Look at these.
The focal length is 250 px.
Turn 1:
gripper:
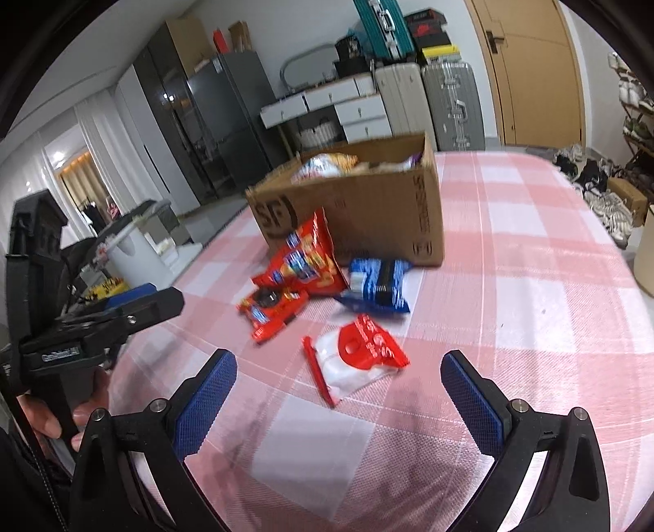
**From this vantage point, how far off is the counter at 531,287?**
Estimated at 0.20 m.

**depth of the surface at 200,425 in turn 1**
That's 0.07 m.

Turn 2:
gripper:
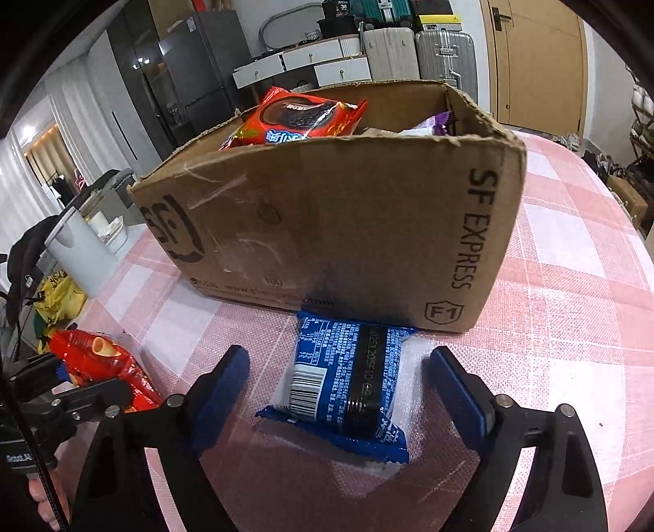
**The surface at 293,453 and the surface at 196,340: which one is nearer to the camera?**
The surface at 293,453 is closest.

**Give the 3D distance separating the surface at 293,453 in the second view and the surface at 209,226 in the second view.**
roughly 0.13 m

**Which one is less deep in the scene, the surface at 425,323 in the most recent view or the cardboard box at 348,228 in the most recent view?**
Looks like the cardboard box at 348,228 in the most recent view.

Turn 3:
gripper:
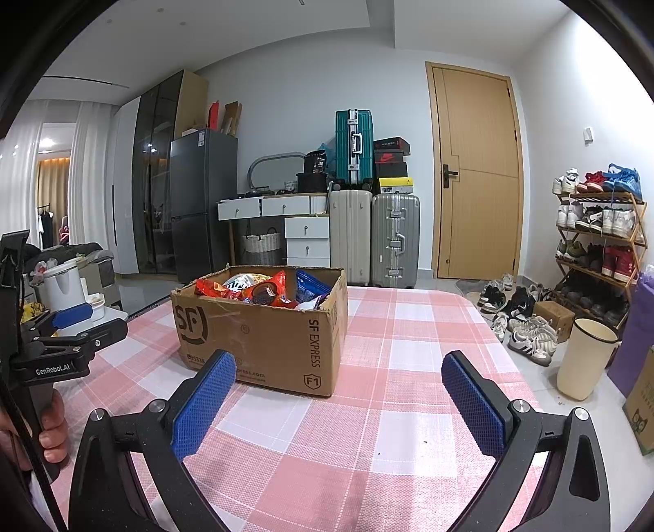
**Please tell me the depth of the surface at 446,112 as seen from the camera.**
2.24 m.

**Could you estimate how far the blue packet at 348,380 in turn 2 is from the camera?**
Approximately 0.11 m.

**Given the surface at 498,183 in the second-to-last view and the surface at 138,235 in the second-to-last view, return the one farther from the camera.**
The surface at 138,235 in the second-to-last view, by depth.

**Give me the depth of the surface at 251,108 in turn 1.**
Estimated at 2.01 m.

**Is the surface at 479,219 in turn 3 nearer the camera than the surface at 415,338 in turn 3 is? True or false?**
false

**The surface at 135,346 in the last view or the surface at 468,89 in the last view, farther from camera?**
the surface at 468,89 in the last view

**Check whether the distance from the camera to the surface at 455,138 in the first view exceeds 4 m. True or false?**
false

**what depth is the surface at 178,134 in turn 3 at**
Close to 2.21 m.

